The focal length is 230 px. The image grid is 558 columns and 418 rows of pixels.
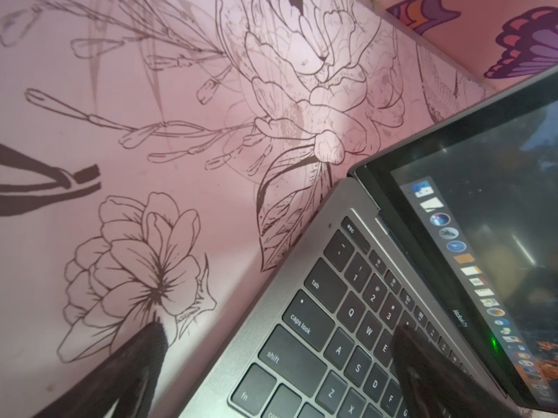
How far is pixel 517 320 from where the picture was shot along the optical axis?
0.15m

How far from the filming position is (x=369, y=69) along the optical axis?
14.9 cm

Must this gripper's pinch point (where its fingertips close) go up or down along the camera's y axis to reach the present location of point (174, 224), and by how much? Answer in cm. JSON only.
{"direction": "up", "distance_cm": 4.3}

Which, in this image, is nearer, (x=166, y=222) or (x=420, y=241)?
(x=166, y=222)

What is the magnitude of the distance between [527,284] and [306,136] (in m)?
0.15

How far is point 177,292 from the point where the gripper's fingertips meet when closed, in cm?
4.6

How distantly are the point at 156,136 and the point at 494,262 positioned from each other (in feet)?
0.61

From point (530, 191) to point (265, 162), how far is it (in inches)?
4.70

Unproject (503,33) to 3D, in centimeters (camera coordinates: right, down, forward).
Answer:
(17.9, -13.2, 18.5)

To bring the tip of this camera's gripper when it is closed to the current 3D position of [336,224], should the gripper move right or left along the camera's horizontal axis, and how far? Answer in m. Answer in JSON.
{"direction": "right", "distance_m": 0.031}

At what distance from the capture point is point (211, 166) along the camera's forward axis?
0.10 m

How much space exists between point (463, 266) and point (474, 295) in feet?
0.10

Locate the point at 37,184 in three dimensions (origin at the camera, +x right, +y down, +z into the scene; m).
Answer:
(-0.080, -0.008, 0.078)

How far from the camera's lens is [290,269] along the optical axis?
0.12 metres

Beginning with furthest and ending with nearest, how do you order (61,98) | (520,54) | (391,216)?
(520,54), (391,216), (61,98)

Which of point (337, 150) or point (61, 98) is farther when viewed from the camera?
point (337, 150)

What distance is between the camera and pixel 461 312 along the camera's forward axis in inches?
6.75

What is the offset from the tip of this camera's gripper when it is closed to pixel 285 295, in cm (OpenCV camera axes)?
(0.3, -1.0, 1.9)

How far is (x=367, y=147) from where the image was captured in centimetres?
14.9

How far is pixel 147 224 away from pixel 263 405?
93mm

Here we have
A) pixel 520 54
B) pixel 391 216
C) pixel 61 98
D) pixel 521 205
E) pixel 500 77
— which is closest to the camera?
pixel 61 98

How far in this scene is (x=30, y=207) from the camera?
77mm

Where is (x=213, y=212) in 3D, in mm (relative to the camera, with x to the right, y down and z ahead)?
(-29, 1, 104)

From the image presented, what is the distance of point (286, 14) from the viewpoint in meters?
0.12

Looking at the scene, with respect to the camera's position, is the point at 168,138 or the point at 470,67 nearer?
the point at 168,138

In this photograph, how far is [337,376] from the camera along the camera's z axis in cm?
13.0

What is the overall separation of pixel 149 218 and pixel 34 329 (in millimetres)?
47
